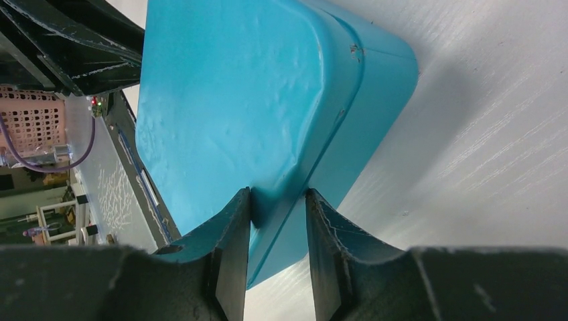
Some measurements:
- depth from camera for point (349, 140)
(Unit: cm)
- 13.4 cm
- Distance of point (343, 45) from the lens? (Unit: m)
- 0.106 m
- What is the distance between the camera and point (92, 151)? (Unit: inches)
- 27.4 in
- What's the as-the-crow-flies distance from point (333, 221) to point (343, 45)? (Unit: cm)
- 6.3 cm
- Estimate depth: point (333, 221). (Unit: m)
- 0.097 m
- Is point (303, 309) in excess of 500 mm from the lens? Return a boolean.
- false
